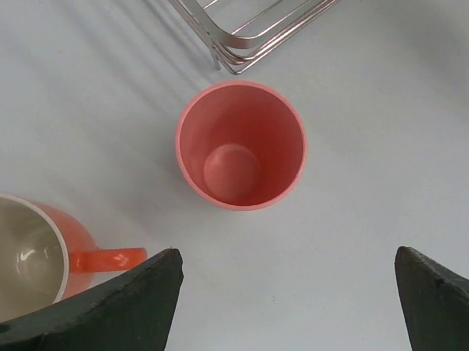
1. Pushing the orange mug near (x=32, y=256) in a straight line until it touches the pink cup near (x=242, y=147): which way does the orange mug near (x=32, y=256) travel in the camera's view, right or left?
Right
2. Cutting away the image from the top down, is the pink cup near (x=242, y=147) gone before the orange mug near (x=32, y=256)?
Yes
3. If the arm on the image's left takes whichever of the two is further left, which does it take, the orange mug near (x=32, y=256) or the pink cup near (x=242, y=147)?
The orange mug
